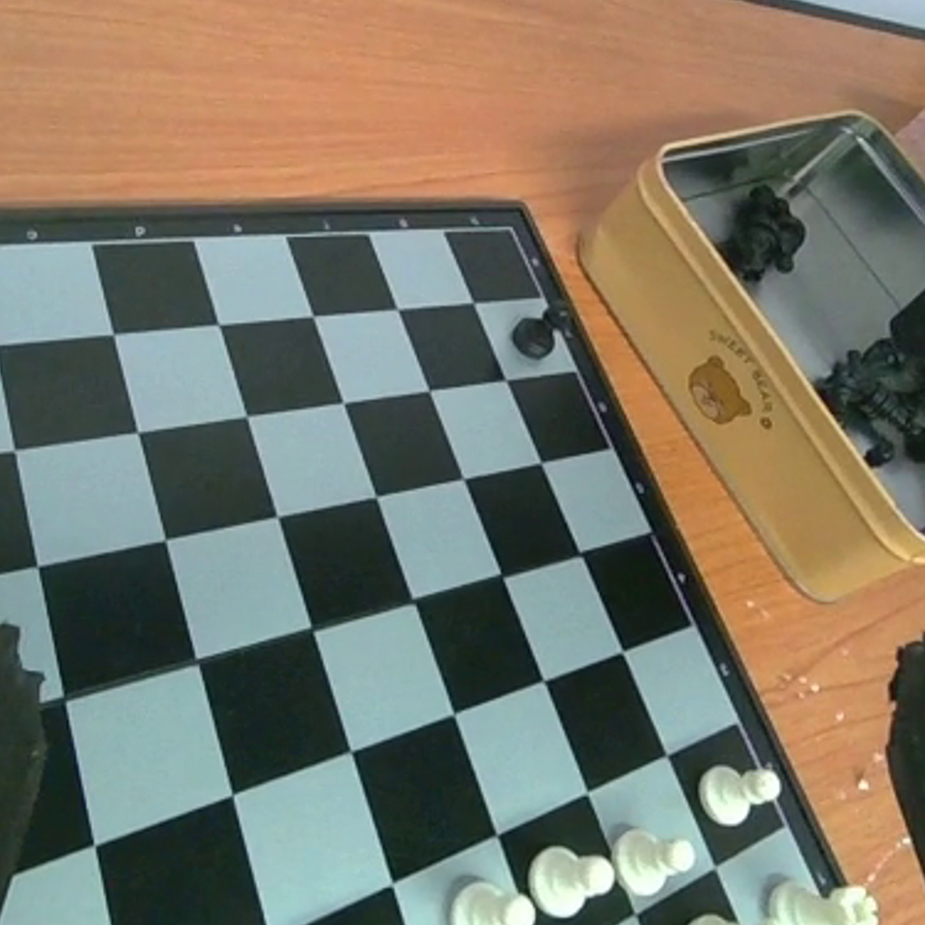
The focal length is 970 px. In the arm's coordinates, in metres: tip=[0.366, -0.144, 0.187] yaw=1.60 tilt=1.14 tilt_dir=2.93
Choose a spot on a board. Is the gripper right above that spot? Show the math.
Board: at (339, 568)
Where the gripper would land: (140, 891)
Error right in the image ≈ 0.039 m
Error up in the image ≈ 0.081 m
Image right, in the arm's axes = (cos(yaw), sin(yaw)) = (cos(1.60), sin(1.60)) = (-0.029, 1.000)
Image up, in the arm's axes = (-sin(yaw), cos(yaw)) = (-1.000, -0.029)
Move = error right × image right + error up × image up = 0.039 × (-0.029, 1.000) + 0.081 × (-1.000, -0.029) = (-0.082, 0.037) m
New position = tip + move = (0.366, -0.144) + (-0.082, 0.037) = (0.284, -0.107) m
Distance to move = √((-0.082)² + 0.037²) = 0.090 m
Lined up (within 0.02 m)? 0.090 ≥ 0.02, so no
